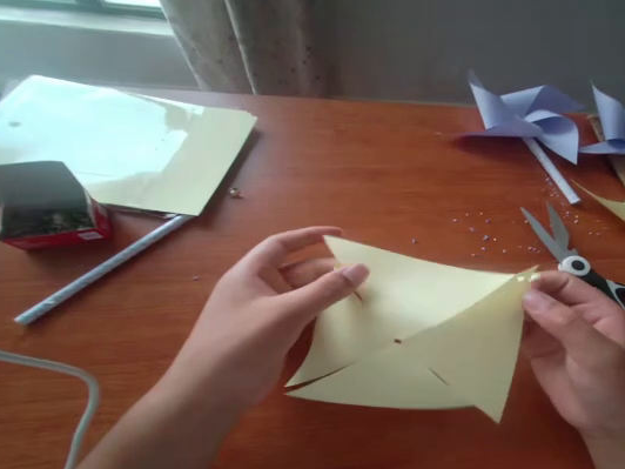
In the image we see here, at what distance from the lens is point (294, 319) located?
20.2 centimetres

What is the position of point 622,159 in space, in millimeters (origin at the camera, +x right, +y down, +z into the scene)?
(347, -118, 363)

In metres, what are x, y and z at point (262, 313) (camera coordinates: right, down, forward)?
(-0.025, 0.054, 0.202)

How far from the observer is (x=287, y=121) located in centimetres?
40.9

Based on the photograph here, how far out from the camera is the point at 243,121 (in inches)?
15.31

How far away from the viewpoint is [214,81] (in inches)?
48.81

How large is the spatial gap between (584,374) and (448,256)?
0.169 meters

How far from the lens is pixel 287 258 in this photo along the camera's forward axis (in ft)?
0.865

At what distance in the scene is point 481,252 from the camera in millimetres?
309

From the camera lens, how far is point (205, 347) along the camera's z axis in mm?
198

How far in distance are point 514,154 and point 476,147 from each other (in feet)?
0.144

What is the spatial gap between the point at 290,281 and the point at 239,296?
0.143 feet

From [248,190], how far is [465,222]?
198 mm

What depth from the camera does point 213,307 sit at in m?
0.219

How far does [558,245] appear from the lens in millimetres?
298

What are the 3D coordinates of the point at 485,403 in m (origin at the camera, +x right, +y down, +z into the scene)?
(0.106, 0.143, 0.205)
